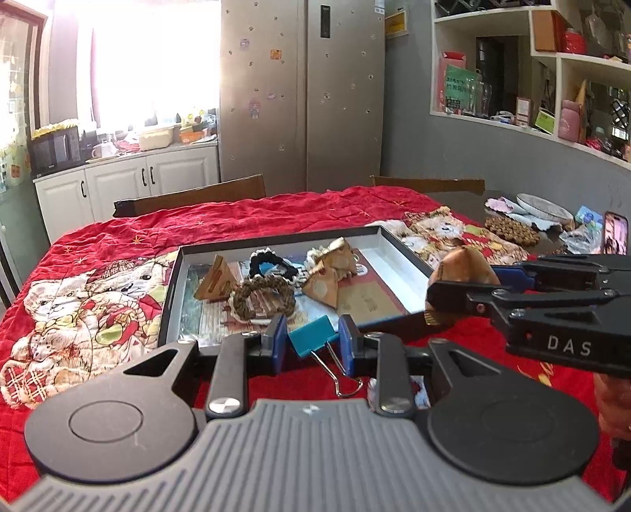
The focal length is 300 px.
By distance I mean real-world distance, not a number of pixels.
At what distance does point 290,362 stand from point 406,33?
1.729 meters

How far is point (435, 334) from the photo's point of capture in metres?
0.301

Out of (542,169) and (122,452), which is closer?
(122,452)

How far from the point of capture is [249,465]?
4.1 centimetres

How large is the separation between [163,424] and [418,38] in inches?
68.51

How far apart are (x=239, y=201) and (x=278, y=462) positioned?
65.2 centimetres

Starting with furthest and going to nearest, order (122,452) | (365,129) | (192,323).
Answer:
(365,129) > (192,323) > (122,452)

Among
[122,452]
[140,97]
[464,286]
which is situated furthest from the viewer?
[140,97]

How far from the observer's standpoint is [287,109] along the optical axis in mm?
1368

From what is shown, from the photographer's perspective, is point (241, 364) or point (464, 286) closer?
point (241, 364)

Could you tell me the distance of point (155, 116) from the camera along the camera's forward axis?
1.768m

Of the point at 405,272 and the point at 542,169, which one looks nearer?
the point at 405,272

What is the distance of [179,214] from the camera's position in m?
0.597

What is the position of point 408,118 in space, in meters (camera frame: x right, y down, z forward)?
(0.525, -0.722, 1.433)

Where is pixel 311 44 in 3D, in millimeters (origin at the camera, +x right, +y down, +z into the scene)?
(-5, -1055, 1237)

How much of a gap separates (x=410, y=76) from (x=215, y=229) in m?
1.402

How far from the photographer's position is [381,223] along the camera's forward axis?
0.564 meters

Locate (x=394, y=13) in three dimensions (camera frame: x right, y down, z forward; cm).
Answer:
(48.7, -139.4, 126.2)

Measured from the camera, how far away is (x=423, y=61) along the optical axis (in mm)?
1218

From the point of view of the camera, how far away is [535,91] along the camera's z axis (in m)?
1.436

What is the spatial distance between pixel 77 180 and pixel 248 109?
121.7 cm

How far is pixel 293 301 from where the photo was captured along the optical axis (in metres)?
0.324

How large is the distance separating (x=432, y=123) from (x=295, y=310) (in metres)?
1.335
